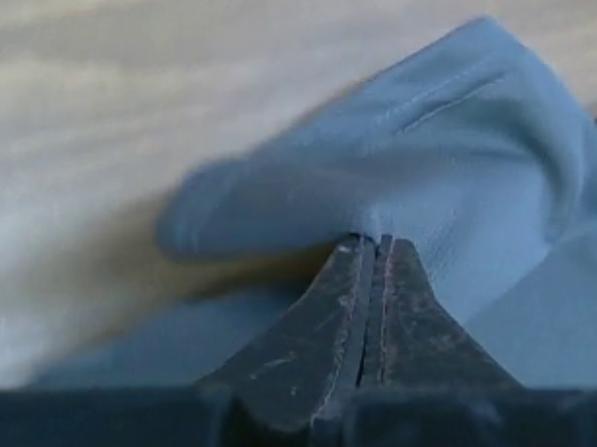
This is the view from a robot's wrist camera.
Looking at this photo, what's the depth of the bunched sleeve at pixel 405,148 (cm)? about 25.0 cm
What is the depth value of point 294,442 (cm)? about 4.7 cm
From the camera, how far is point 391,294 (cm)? about 10.9 cm
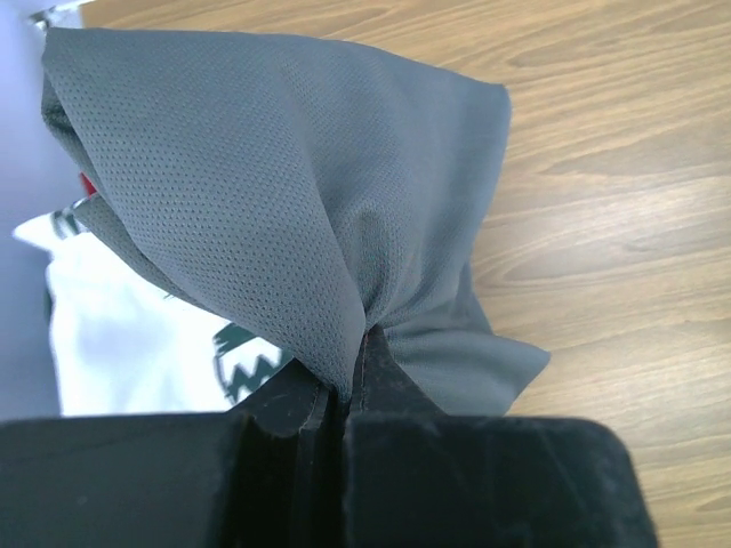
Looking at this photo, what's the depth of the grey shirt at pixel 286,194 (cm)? about 9.7 cm
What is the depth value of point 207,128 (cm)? about 9.7 cm
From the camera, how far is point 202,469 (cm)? about 3.1 cm
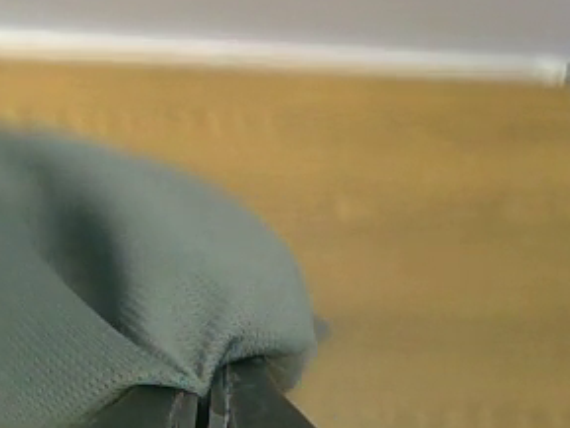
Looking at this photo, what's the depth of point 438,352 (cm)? about 55.2 cm
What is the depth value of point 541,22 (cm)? about 64.7 cm
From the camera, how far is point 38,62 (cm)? about 63.4 cm
